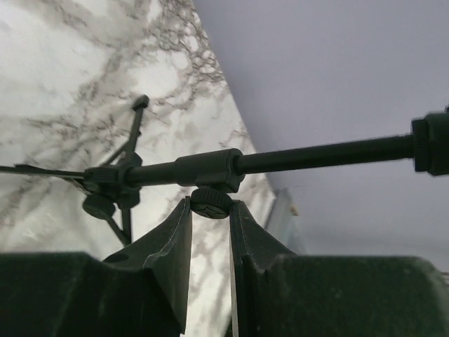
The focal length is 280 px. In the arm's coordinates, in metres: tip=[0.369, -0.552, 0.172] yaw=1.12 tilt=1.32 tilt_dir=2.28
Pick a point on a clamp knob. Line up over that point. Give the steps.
Clamp knob: at (211, 201)
Spot straight below the gripper: (116, 213)
Error right in the picture ≈ -0.015 m, after correcting for the viewing angle (in raw pixels, the point is right of the landing spot)
Error up in the picture ≈ 0.002 m
Picture right, in the arm's axes = (cos(yaw), sin(yaw)) = (cos(1.12), sin(1.12)) = (0.436, 0.900)
Picture up, in the arm's axes = (-sin(yaw), cos(yaw)) = (-0.900, 0.436)
Move = error right * picture right + error up * picture up = -0.015 * (0.436, 0.900) + 0.002 * (-0.900, 0.436) = (-0.008, -0.013) m
New position = tip + move = (0.369, -0.552) + (-0.008, -0.013) = (0.361, -0.565) m
Distance to move = sqrt((-0.008)^2 + (-0.013)^2) = 0.015 m
Already lined up (within 0.02 m)? 0.015 < 0.02, so yes
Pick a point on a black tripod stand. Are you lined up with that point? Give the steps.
Black tripod stand: at (211, 169)
Spot straight below the gripper: (116, 213)
Error right in the picture ≈ -0.011 m, after correcting for the viewing angle (in raw pixels, the point is right of the landing spot)
Error up in the picture ≈ 0.018 m
Picture right, in the arm's axes = (cos(yaw), sin(yaw)) = (cos(1.12), sin(1.12)) = (0.436, 0.900)
Picture up, in the arm's axes = (-sin(yaw), cos(yaw)) = (-0.900, 0.436)
Move = error right * picture right + error up * picture up = -0.011 * (0.436, 0.900) + 0.018 * (-0.900, 0.436) = (-0.021, -0.002) m
New position = tip + move = (0.369, -0.552) + (-0.021, -0.002) = (0.348, -0.554) m
Distance to move = sqrt((-0.021)^2 + (-0.002)^2) = 0.021 m
Lined up (within 0.02 m)? 0.021 >= 0.02, so no
